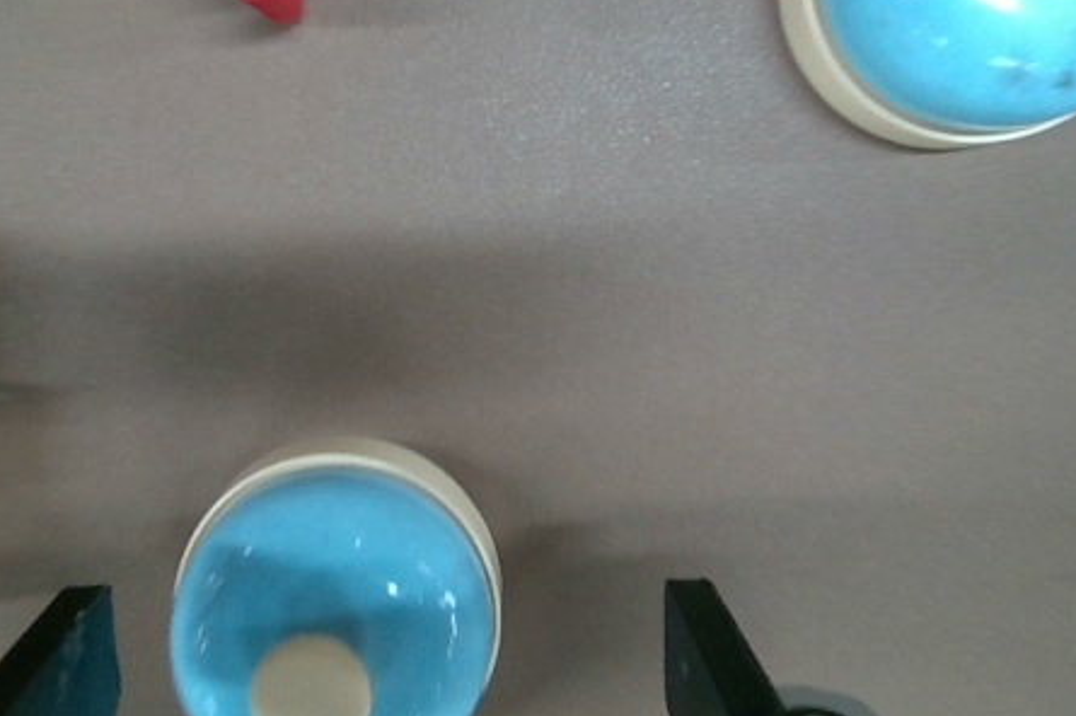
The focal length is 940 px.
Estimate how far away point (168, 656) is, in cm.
19.2
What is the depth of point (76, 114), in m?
0.18
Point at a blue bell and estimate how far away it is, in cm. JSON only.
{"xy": [337, 651], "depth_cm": 15.3}
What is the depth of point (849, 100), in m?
0.17
